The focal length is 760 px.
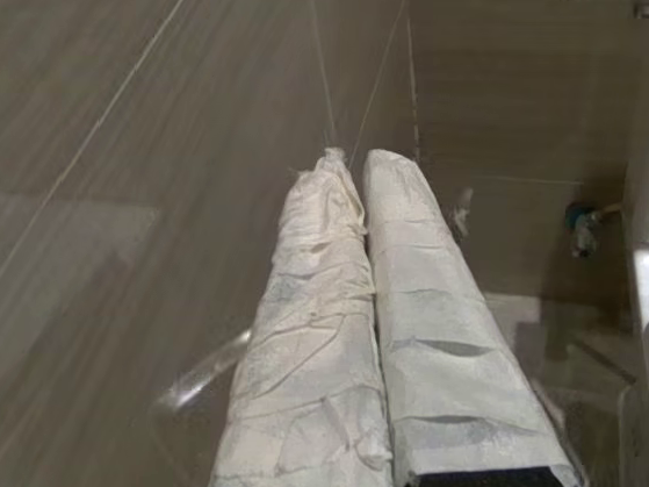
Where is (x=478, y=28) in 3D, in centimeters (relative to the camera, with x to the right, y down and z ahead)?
(18.2, -25.8, 90.3)

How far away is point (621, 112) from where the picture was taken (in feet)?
3.074

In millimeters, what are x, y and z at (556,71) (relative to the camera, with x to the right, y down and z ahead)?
(279, -209, 921)

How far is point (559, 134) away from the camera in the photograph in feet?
3.227

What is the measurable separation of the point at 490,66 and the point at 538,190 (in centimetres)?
21.0

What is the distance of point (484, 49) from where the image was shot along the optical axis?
92.3 cm

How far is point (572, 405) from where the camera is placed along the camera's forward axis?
1.207 metres

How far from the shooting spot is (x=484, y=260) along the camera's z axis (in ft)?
3.906

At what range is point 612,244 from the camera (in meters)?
1.096

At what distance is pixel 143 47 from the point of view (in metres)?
0.334

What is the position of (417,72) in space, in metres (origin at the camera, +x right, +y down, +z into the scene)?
(0.117, -0.221, 0.973)

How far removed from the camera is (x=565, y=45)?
893 millimetres

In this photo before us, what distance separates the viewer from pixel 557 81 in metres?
0.928
